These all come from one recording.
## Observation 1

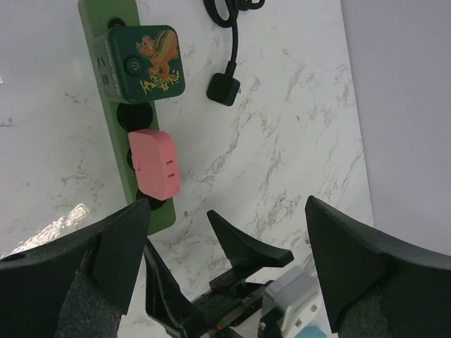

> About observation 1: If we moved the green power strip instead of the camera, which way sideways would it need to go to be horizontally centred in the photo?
Right
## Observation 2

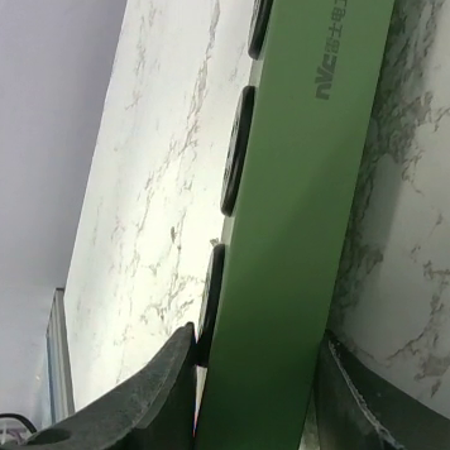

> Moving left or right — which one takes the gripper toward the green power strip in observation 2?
Right
